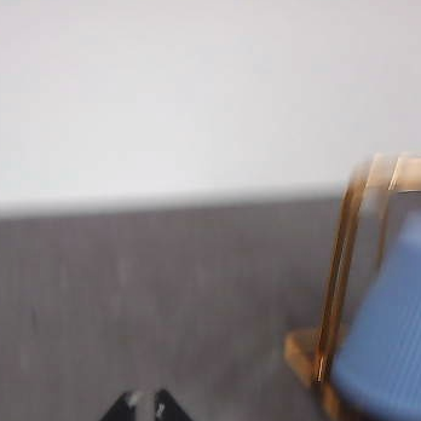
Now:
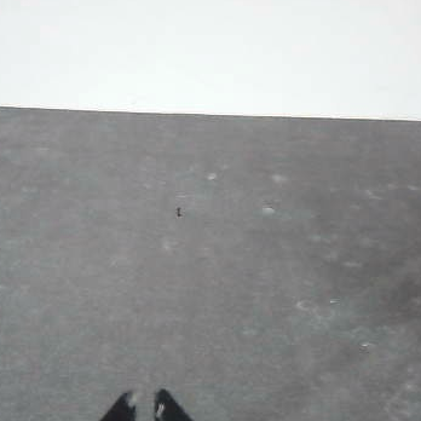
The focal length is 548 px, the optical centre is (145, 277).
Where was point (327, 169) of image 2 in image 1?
[164, 257]
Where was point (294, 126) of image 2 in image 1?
[133, 214]
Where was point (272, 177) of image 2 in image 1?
[118, 271]
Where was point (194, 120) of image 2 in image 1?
[42, 218]
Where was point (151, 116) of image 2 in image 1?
[1, 218]
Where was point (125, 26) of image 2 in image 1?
out of view
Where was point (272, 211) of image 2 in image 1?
[120, 307]
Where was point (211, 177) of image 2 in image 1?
[62, 279]
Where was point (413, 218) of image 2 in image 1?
[236, 297]
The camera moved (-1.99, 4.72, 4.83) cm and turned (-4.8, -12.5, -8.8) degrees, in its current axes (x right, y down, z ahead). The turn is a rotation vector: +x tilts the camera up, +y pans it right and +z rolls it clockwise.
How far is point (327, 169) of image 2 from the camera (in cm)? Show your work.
Same point in image 1: (164, 257)
Lens distortion: small
With the camera's turn undone = (164, 257) rotated by (4.8, 12.5, 8.8) degrees = (293, 222)
Parallax in y = 222 - 169 = 53 px
Pixels from centre = 222 - 277 = -55 px
Depth = (focal length * move down - pixels from centre * move ahead) / parallax = (548 * 4.72 - (-55) * 4.83) / 53 = (2586.56 - (-265.65)) / 53 = 2852.21 / 53 = 53.8 cm
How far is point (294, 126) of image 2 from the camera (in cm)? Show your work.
Same point in image 1: (133, 214)
Lens distortion: small
With the camera's turn undone = (133, 214) rotated by (4.8, 12.5, 8.8) degrees = (268, 173)
Parallax in y = 173 - 126 = 47 px
Pixels from centre = 173 - 277 = -104 px
Depth = (focal length * move down - pixels from centre * move ahead) / parallax = (548 * 4.72 - (-104) * 4.83) / 47 = (2586.56 - (-502.32)) / 47 = 3088.88 / 47 = 65.7 cm
